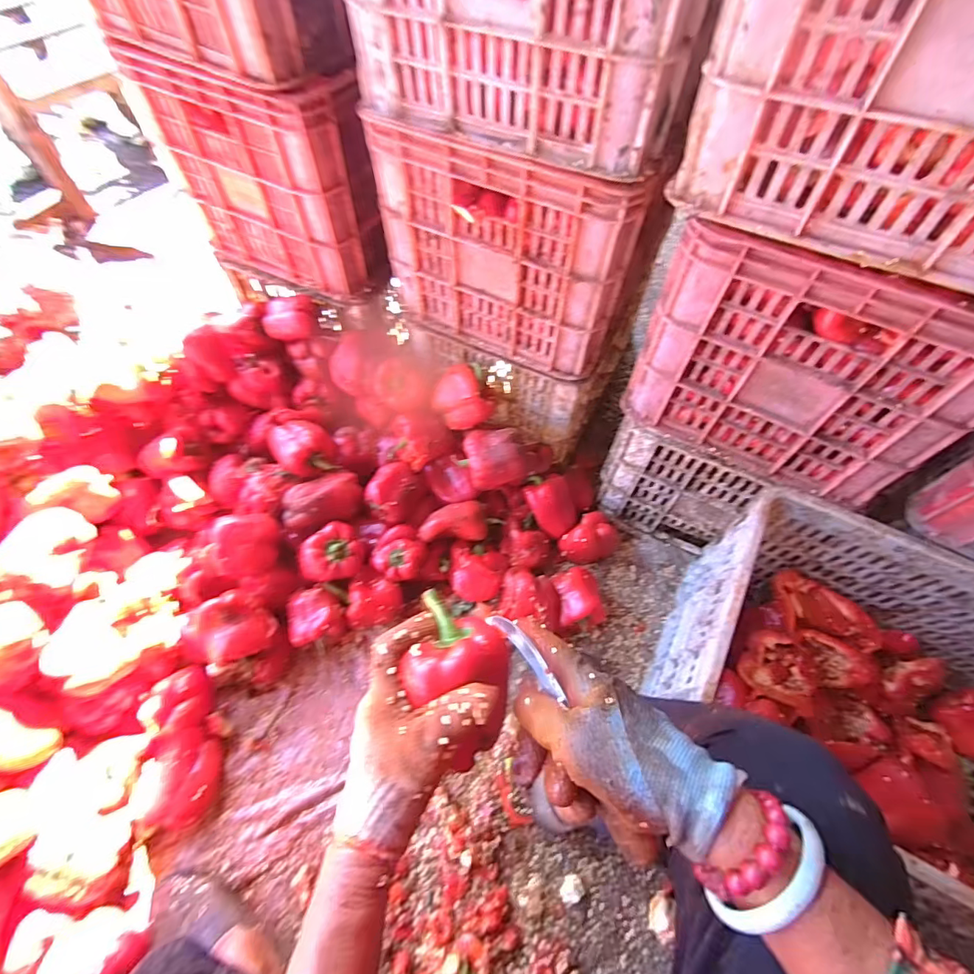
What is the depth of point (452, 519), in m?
0.799
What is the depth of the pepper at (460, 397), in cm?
80.6
